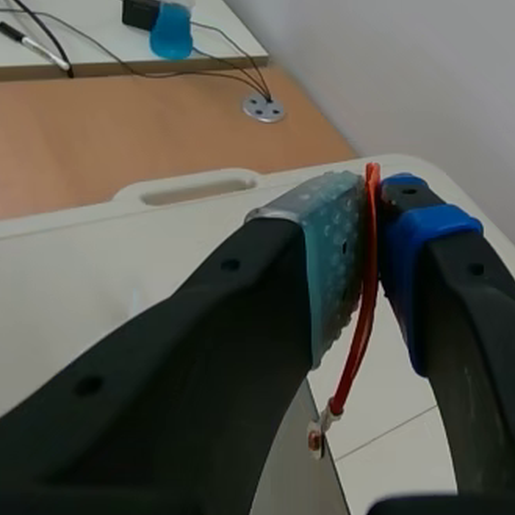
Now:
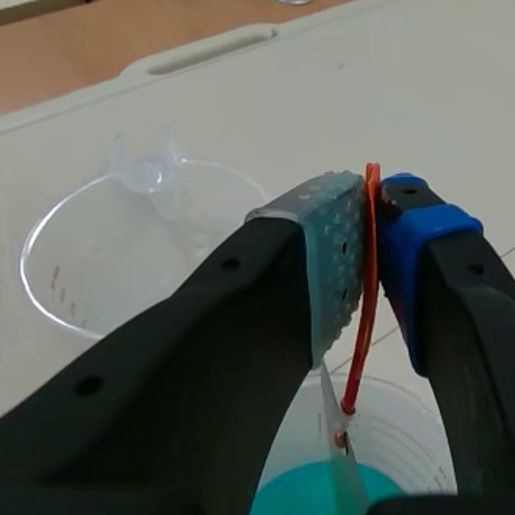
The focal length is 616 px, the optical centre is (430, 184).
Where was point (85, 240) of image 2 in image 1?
hidden
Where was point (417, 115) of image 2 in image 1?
hidden
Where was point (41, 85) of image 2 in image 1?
[9, 150]
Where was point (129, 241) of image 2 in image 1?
hidden
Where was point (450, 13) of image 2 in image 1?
hidden
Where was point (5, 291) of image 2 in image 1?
out of view
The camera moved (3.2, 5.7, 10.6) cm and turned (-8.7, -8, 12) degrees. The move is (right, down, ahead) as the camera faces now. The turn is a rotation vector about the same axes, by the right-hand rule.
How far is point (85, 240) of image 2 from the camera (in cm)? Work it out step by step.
Same point in image 1: hidden, so can't triangulate
Estimated depth ≈ 25.7 cm
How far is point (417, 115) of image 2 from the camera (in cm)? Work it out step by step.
Same point in image 1: hidden, so can't triangulate
Estimated depth ≈ 44.2 cm
